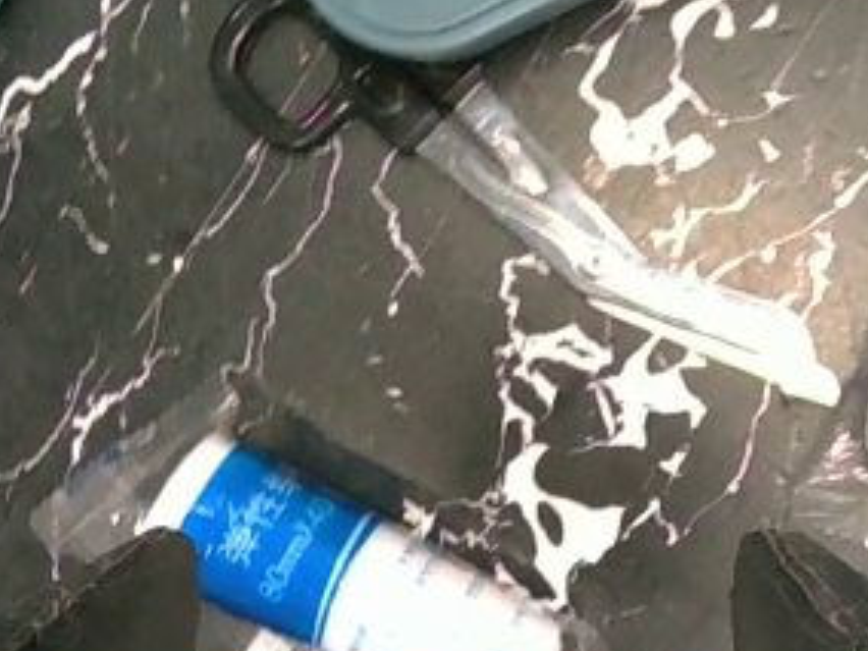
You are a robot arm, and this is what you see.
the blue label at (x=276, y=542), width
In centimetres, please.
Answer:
3.2 centimeters.
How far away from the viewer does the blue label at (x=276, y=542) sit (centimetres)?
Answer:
22.8 centimeters.
